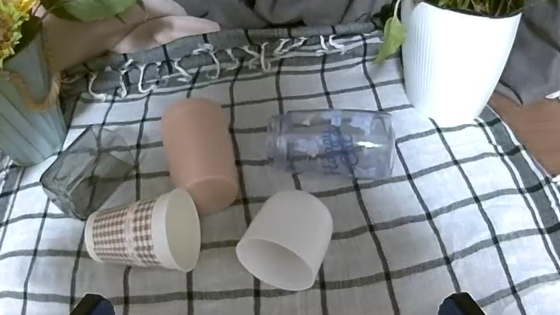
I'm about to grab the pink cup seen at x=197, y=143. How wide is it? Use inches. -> 2.6 inches
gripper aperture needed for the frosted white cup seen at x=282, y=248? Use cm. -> 6.2 centimeters
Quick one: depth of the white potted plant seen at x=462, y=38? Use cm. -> 36.3 centimeters
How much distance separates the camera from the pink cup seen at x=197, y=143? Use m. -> 0.386 meters
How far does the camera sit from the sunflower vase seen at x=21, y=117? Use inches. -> 16.6 inches
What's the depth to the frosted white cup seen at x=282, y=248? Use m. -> 0.299 meters
